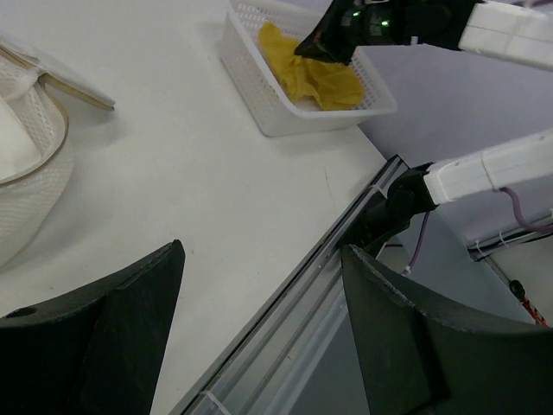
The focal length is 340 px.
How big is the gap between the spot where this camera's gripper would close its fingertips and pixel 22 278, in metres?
0.283

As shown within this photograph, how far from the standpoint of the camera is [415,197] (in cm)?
51.8

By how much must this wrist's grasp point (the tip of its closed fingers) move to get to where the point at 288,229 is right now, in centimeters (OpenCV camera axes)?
(2.6, 1.3, 37.4)

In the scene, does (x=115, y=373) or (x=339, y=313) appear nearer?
(x=115, y=373)

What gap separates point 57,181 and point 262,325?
277 mm

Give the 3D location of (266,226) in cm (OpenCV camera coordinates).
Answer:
(-1.3, 2.5, 50.2)

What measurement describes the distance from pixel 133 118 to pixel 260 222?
22.7cm

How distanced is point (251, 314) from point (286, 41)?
53.4 centimetres

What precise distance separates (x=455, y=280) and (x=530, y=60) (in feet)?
1.571

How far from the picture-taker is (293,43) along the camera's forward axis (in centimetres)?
68.5

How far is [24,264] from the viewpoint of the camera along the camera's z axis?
31.6 centimetres

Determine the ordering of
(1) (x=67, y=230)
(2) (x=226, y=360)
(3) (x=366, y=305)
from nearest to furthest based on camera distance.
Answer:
(3) (x=366, y=305), (1) (x=67, y=230), (2) (x=226, y=360)

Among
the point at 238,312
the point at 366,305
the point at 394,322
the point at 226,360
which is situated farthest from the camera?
the point at 238,312

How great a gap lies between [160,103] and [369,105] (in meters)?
0.462

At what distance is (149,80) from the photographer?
507 millimetres

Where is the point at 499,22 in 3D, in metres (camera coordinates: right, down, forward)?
(0.259, -0.217, 0.386)

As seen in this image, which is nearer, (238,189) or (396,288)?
(396,288)

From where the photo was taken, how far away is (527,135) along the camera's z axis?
66.9 centimetres

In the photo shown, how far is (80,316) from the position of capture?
73 millimetres

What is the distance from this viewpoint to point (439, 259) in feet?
2.382

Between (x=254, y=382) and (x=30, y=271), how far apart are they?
26.0 cm

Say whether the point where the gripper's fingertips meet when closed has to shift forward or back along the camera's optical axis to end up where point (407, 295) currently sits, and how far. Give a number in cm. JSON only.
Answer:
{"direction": "back", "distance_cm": 6.1}

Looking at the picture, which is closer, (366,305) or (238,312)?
(366,305)

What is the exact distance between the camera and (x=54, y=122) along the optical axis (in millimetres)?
291

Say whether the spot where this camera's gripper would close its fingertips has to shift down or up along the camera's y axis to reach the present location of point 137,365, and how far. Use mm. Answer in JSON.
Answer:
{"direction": "down", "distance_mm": 29}

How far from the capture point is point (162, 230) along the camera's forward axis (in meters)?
0.409

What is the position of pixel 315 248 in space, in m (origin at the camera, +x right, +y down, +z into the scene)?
(0.065, 0.062, 0.540)
